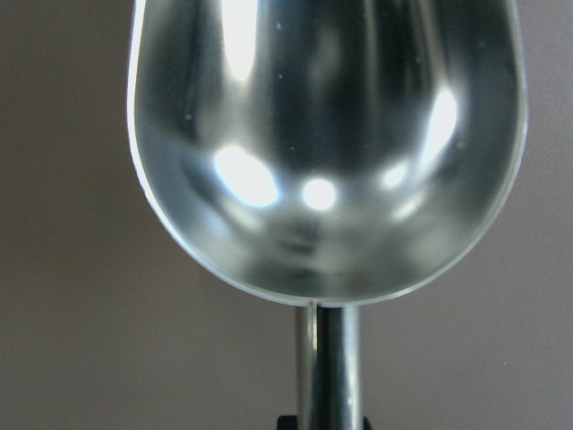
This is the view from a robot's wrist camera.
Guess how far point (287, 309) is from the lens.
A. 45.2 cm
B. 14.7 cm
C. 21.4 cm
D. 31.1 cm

C

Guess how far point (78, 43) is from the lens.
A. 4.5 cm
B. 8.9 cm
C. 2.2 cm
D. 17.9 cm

D

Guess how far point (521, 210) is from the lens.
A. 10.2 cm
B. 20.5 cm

B

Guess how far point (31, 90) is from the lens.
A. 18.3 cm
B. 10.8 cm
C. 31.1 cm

A

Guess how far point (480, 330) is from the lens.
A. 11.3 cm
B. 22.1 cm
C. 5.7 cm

B

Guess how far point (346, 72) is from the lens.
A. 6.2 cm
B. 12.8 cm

B

